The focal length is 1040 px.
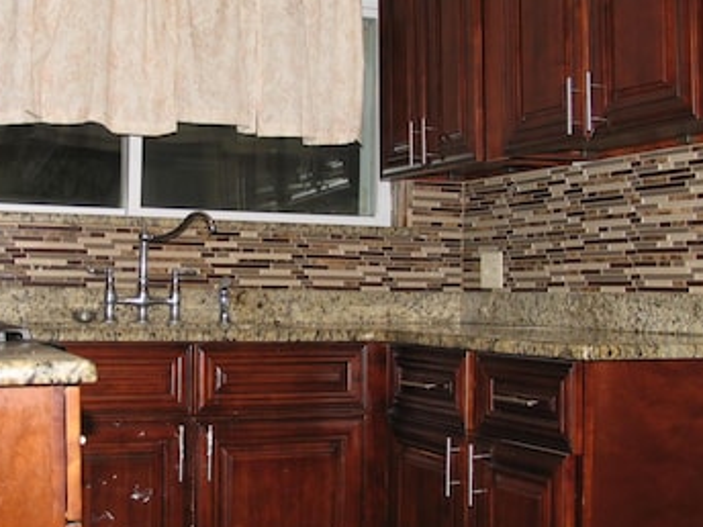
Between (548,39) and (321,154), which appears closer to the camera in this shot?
(548,39)

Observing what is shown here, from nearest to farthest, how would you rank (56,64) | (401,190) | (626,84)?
(626,84), (56,64), (401,190)

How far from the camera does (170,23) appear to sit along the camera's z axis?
329cm

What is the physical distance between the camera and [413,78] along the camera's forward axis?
3.43 metres

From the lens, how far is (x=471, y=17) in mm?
3138

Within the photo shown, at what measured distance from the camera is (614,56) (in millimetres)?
2604

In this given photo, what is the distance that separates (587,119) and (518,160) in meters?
0.48

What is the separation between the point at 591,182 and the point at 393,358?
78cm

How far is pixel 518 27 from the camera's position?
2942 mm

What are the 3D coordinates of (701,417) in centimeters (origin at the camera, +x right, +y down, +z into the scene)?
(75, 34, 235)

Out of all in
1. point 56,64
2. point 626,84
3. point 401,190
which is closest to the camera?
point 626,84

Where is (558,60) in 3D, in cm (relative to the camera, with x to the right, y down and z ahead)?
(53, -52, 278)

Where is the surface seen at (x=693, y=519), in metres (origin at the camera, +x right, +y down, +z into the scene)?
(0.73, 0.55, 2.34)

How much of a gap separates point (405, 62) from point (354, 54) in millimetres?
188

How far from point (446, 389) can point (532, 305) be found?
2.50 feet

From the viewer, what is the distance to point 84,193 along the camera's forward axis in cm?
332

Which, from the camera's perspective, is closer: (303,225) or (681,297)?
(681,297)

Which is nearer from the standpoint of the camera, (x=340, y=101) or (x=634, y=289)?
(x=634, y=289)

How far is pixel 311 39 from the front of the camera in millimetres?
3508

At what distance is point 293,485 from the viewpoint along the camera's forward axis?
2.90 metres

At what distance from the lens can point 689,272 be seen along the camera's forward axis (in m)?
2.78

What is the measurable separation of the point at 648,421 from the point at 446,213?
1579 millimetres

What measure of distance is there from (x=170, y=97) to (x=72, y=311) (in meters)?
0.74
